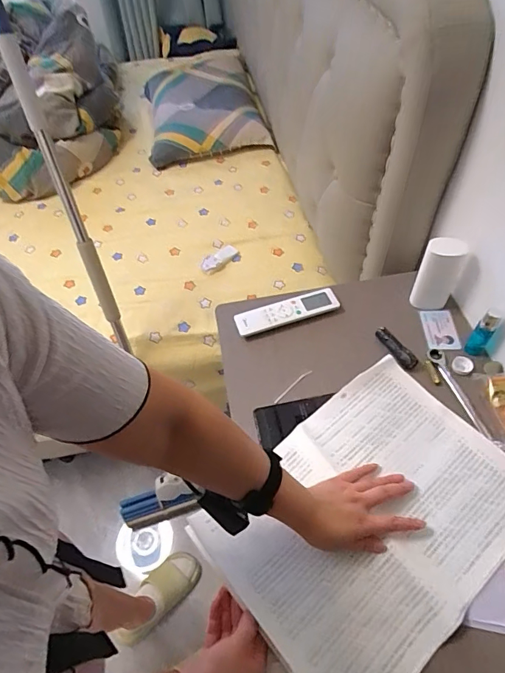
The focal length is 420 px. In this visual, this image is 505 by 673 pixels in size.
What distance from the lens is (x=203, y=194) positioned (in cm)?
130.3

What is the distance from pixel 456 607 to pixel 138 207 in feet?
4.04

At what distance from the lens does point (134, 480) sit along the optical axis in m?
1.44

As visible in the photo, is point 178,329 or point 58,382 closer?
point 58,382

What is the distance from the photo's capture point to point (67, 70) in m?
1.29

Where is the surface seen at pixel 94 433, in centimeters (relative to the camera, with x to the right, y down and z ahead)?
(-13.1, 8.0, 35.0)

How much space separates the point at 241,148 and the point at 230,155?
4.1cm

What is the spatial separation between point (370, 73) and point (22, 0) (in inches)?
48.18

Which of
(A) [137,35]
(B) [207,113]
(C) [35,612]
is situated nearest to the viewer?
(C) [35,612]

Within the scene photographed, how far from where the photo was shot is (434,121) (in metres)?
0.70

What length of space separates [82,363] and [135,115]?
61.86 inches

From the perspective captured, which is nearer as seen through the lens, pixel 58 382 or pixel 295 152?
pixel 58 382

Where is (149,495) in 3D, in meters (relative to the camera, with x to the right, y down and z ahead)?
(-0.312, 0.482, 1.283)

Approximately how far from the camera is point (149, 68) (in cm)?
165.9

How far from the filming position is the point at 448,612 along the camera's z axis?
0.51 m

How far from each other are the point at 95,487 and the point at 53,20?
4.877ft

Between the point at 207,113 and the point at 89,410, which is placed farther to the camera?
the point at 207,113

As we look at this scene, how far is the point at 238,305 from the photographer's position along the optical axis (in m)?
0.80

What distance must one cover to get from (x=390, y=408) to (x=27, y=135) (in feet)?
4.18

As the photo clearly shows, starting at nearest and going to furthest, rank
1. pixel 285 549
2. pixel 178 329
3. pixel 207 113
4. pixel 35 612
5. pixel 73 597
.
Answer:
pixel 35 612, pixel 73 597, pixel 285 549, pixel 178 329, pixel 207 113

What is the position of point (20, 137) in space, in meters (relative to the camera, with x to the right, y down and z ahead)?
(-0.693, -0.594, 1.263)

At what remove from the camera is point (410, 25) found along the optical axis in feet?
1.93

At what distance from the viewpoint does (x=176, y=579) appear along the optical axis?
3.952 feet
